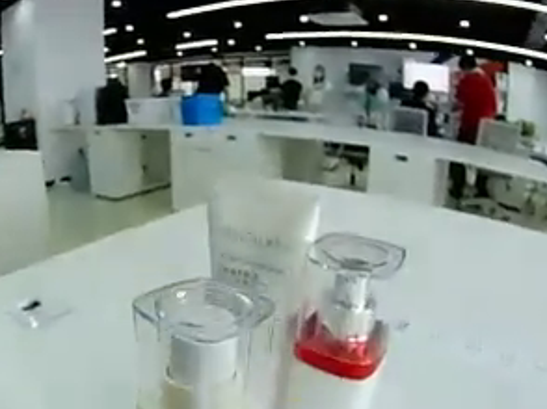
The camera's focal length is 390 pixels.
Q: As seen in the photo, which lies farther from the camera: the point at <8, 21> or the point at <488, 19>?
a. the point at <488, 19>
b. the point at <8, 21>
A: a.
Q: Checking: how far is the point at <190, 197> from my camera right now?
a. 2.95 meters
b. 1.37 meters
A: a.
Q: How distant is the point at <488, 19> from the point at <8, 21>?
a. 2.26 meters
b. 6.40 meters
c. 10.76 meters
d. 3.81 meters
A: b.
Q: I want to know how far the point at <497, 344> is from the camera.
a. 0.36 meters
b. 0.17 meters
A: a.
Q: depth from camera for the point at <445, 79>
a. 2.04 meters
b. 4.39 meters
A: b.
